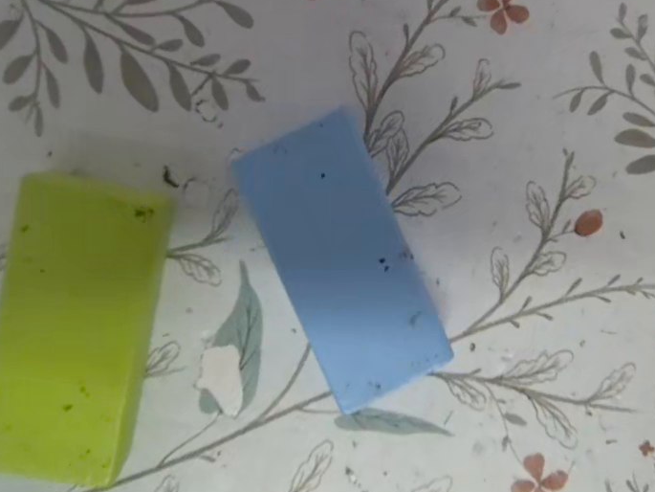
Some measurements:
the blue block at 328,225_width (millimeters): 28
